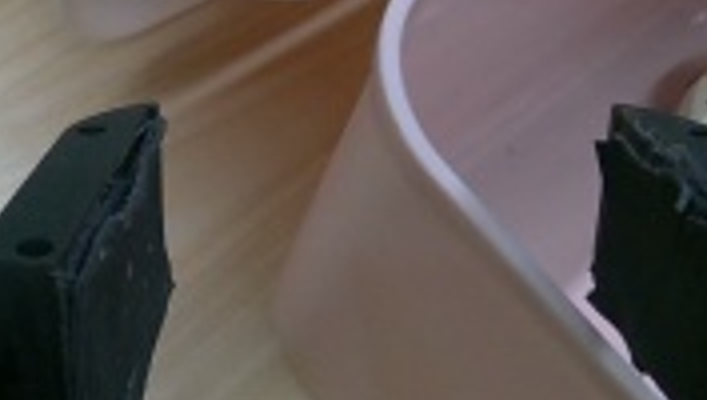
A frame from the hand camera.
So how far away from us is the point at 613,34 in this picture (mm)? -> 292 millimetres.
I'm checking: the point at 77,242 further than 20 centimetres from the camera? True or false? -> False.
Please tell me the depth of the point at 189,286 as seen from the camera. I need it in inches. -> 9.0 inches.
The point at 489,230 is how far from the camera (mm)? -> 114 millimetres.
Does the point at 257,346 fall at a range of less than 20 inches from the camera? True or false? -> True.
